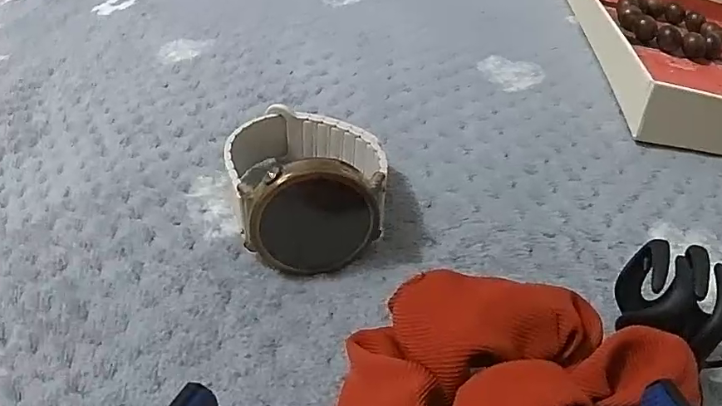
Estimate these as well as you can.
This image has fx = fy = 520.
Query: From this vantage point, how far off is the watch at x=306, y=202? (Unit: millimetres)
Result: 158 millimetres
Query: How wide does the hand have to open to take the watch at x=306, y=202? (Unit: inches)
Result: 2.0 inches
